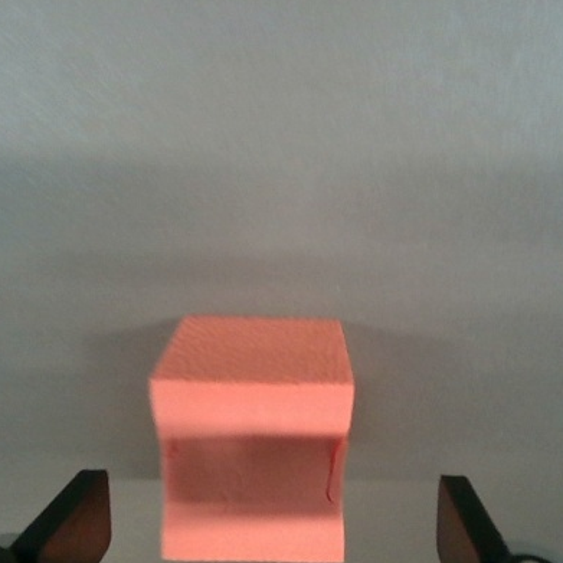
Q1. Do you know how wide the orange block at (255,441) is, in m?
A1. 0.05 meters

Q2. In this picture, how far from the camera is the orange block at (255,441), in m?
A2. 0.16 meters

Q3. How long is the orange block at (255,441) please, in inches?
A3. 3 inches

